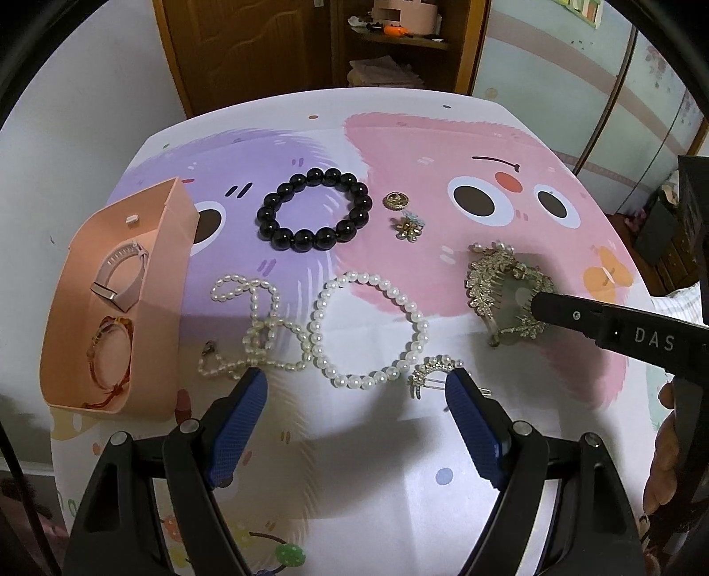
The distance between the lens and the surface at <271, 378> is 15 centimetres.
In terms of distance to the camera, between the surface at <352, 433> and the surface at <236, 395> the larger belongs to the surface at <352, 433>.
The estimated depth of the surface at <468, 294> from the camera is 17 centimetres.
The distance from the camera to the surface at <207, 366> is 15 centimetres.
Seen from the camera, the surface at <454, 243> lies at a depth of 20 centimetres.
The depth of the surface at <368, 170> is 24 centimetres.
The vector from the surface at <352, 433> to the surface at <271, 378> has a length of 6 centimetres.
